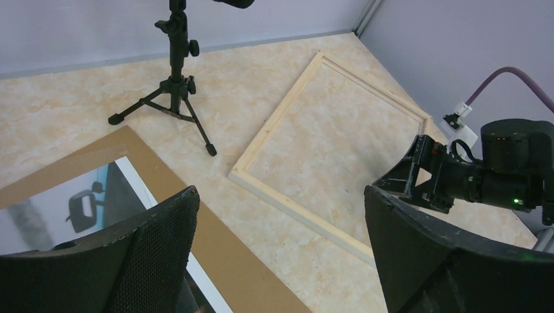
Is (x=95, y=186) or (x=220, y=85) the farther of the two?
(x=220, y=85)

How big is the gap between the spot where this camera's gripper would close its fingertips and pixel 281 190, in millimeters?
339

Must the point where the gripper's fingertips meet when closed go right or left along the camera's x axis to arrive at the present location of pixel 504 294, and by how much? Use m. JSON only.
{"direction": "right", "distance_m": 0.046}

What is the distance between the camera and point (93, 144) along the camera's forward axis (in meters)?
0.420

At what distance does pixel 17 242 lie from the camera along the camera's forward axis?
333mm

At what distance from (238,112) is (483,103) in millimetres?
598

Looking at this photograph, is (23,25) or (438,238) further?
(23,25)

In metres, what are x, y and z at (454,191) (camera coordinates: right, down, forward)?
(0.259, 0.053, 0.420)

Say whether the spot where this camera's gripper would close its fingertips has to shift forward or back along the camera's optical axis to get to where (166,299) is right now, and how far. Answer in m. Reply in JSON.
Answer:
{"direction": "back", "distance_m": 0.044}

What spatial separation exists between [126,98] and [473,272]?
53.5 cm

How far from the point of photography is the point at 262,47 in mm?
670

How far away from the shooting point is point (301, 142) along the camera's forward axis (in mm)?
555

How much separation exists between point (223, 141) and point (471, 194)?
39.6cm

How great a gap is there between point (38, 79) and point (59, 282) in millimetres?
547

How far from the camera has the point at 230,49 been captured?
63.0 centimetres

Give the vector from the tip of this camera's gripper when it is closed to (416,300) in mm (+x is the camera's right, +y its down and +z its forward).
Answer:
(45, 29, -56)

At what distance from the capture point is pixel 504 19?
0.604 m

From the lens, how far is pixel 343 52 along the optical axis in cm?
77.1

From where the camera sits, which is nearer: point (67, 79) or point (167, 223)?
point (167, 223)

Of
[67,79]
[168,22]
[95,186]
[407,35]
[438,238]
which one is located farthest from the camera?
[407,35]

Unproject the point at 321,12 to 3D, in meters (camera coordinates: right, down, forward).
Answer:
(0.105, -0.379, 0.740)

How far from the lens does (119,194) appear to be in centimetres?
39.6

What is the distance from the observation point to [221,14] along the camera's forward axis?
1.902 feet

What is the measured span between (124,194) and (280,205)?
0.761 ft

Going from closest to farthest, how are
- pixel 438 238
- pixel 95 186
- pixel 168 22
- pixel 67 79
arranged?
pixel 438 238 < pixel 168 22 < pixel 95 186 < pixel 67 79

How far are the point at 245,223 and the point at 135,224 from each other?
0.353 metres

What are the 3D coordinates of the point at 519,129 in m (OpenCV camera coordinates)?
(0.285, -0.033, 0.336)
